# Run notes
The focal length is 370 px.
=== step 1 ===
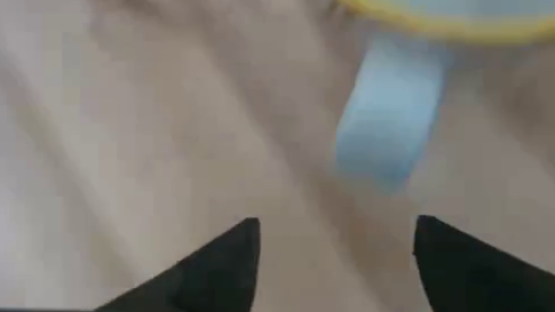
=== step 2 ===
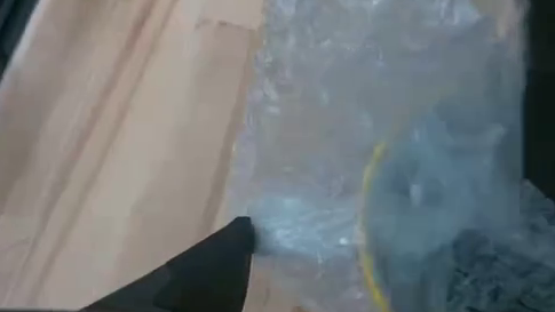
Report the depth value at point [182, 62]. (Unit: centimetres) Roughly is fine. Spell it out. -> twenty centimetres
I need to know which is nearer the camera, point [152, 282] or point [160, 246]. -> point [152, 282]
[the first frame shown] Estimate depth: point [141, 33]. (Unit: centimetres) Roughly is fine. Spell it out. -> eighteen centimetres
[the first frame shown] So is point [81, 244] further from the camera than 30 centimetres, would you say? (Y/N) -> N
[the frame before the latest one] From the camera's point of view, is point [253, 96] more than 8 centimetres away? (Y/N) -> Y
